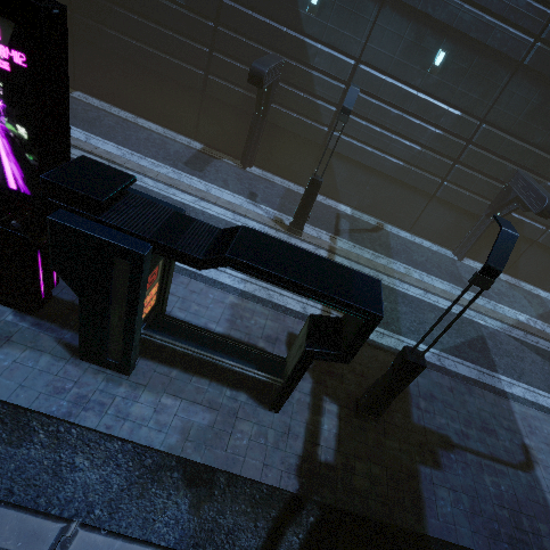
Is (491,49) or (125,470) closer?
(125,470)

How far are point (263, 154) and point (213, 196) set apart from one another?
4.78 meters

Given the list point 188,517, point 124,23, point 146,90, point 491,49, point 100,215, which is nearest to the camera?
point 100,215

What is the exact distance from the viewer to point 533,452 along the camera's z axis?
394 inches

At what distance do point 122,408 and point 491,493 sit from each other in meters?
9.03

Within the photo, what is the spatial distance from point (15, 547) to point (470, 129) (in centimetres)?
1936

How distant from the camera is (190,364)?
8781 mm

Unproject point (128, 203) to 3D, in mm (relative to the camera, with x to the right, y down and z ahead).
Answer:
(-2605, -1263, 6831)

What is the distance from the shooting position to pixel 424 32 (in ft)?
47.6

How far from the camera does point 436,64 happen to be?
48.9 feet

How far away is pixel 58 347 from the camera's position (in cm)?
812

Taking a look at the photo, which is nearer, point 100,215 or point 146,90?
point 100,215

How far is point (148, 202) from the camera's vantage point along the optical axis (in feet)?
23.2

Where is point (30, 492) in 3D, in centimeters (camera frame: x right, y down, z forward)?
(-444, 400, 681)

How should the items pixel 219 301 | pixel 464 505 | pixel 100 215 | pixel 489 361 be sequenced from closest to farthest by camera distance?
pixel 100 215 → pixel 464 505 → pixel 219 301 → pixel 489 361

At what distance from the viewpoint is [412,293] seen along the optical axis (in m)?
14.6

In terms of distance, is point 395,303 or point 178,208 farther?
point 395,303

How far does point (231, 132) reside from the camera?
59.9 feet

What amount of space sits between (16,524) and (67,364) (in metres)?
2.86

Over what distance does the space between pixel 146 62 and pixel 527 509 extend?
2129cm

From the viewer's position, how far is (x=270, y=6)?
49.7 ft

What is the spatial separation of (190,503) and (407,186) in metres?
16.3

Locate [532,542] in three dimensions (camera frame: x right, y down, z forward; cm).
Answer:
(607, 632, 785)
